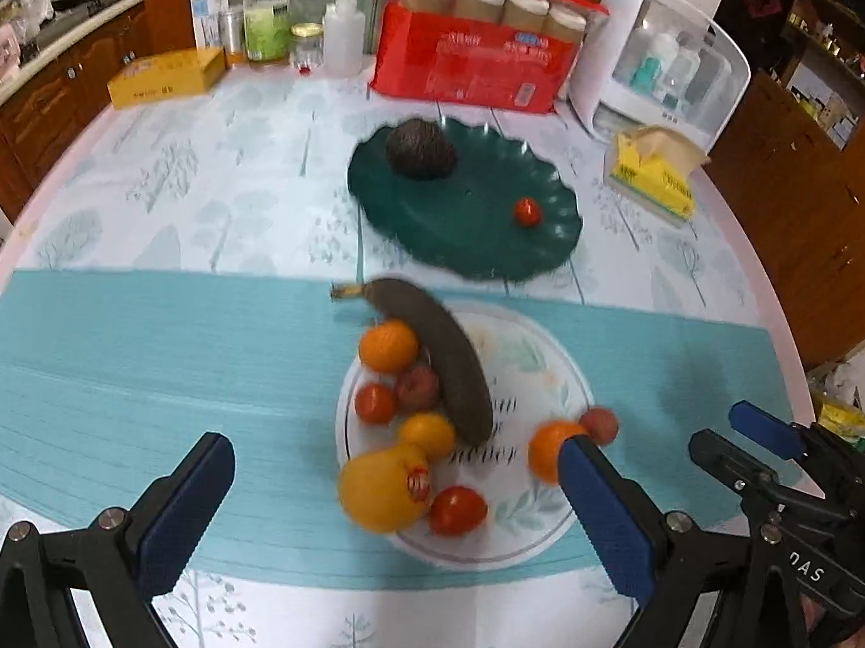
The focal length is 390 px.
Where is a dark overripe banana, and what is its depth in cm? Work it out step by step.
Location: (444, 361)
Edge pixels: (370, 279), (492, 423)
Apparent size = sqrt((492 - 370)^2 + (423 - 279)^2) = 189 px
Real size: about 13.2 cm
Distance = focal length * real size / apparent size = 390 * 13.2 / 189 = 27.2 cm
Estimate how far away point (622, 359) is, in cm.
30.5
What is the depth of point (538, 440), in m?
0.23
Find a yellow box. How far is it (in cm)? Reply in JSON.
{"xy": [168, 79], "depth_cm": 41.2}
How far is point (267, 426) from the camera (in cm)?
24.4
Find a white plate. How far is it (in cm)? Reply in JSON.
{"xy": [526, 537], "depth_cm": 22.5}
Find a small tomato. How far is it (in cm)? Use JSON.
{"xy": [527, 212], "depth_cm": 34.4}
